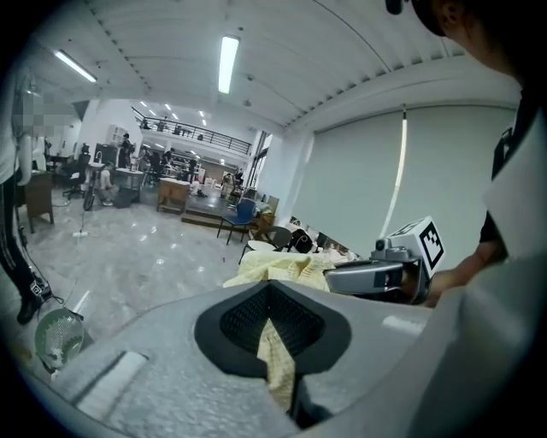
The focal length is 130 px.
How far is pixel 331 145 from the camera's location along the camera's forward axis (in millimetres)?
1940

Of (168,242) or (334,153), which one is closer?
(168,242)

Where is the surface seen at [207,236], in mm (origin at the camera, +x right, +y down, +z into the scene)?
(-1176, 369, 2242)

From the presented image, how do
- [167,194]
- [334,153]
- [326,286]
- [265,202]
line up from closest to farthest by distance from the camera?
[326,286], [334,153], [167,194], [265,202]

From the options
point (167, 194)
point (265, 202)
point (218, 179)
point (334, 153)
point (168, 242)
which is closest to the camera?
point (168, 242)

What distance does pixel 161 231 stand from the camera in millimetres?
1813

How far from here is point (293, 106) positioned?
2.156 metres

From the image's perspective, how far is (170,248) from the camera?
1.524m

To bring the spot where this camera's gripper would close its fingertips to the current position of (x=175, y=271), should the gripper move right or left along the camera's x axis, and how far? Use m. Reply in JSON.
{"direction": "left", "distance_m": 1.080}

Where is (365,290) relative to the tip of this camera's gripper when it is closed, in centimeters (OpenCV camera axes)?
(10.2, 3.2, 0.8)

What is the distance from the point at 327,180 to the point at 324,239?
930 mm

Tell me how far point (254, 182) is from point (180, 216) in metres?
2.616

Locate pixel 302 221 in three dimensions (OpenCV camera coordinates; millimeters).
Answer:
(580, 97, 2291)

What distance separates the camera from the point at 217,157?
402.2 cm

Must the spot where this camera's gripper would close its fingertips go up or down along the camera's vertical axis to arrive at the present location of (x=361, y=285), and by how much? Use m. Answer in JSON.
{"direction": "down", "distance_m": 0.025}

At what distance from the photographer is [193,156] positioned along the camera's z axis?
149.89 inches

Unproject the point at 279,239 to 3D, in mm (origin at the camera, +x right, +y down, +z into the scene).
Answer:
(108, 307, 1677)

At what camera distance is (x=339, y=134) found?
5.843 ft

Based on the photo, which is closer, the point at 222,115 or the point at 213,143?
the point at 222,115

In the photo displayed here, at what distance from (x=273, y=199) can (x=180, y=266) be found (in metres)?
2.352

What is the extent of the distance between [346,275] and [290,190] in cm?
252.1

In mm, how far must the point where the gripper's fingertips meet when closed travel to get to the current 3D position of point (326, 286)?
69

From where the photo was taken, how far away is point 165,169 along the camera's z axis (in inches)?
129.26

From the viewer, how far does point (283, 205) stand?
2.673 m

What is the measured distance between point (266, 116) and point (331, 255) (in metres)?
3.404

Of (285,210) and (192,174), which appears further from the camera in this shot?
(192,174)

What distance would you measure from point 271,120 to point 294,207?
239.8 cm
